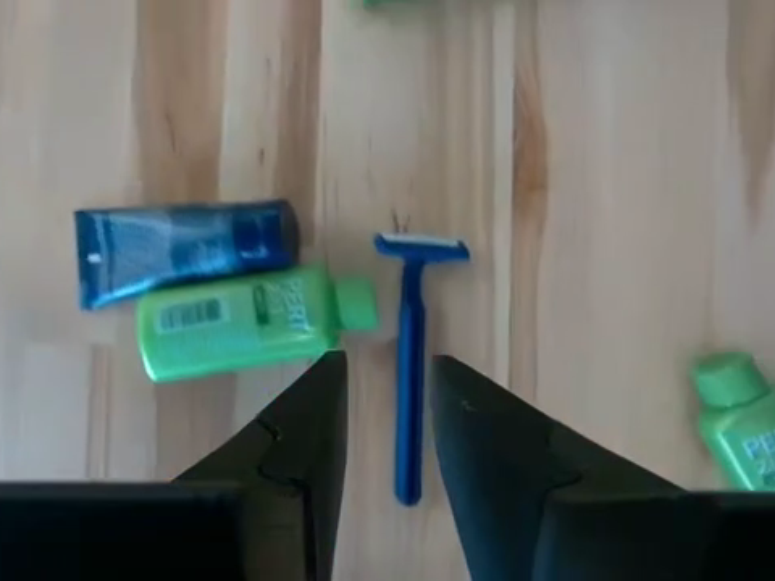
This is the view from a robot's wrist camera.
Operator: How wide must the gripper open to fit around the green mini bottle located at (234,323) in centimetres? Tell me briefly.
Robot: 3.6 cm or so.
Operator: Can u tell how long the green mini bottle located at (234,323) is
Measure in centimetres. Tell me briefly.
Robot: About 9.6 cm.
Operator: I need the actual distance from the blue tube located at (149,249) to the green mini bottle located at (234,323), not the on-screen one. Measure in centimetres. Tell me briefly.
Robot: Around 5.0 cm.
